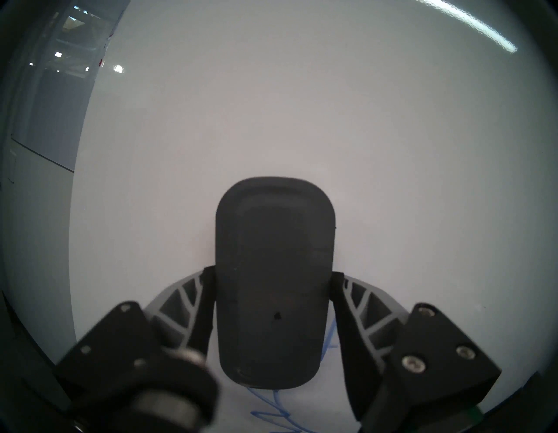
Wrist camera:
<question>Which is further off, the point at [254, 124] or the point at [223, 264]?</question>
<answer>the point at [254, 124]</answer>
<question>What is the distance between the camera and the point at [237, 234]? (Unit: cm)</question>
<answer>approximately 10.2 centimetres</answer>
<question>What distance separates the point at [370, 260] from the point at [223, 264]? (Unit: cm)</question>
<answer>approximately 11.4 centimetres</answer>
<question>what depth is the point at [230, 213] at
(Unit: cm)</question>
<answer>approximately 10.2 centimetres</answer>
